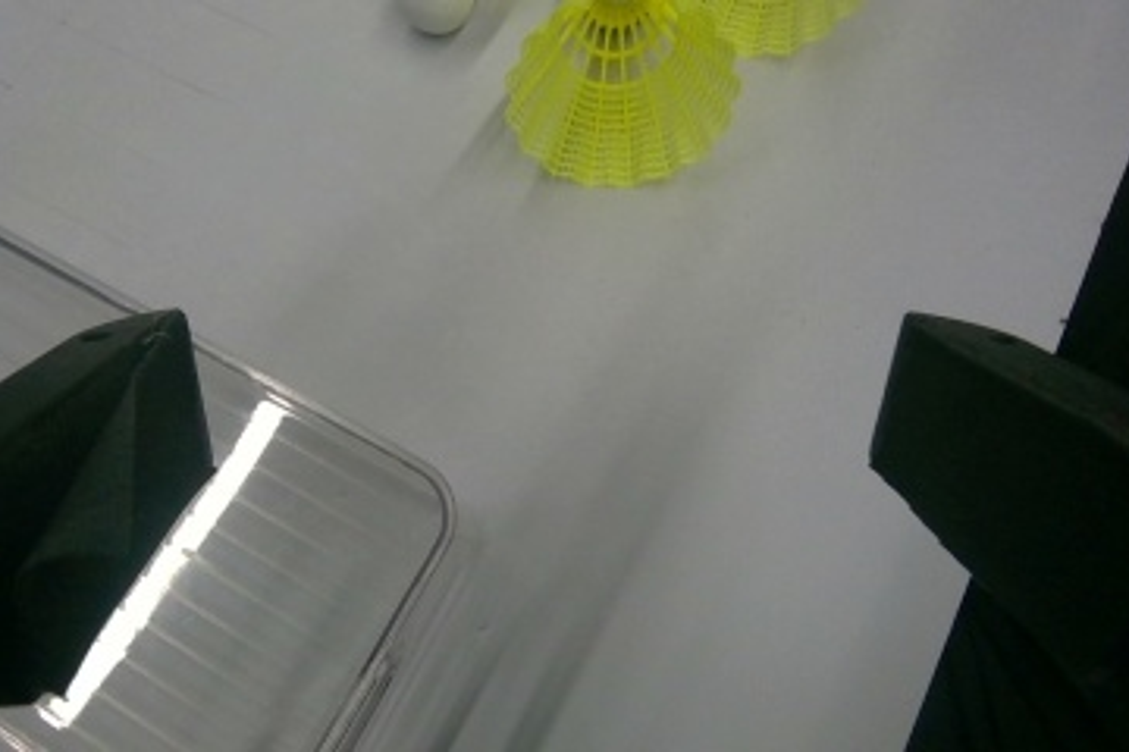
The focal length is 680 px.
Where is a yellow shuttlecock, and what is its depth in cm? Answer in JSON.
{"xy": [619, 79], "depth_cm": 22.0}
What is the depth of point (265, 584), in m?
0.19
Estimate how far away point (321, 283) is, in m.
0.21
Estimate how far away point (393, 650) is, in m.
0.19
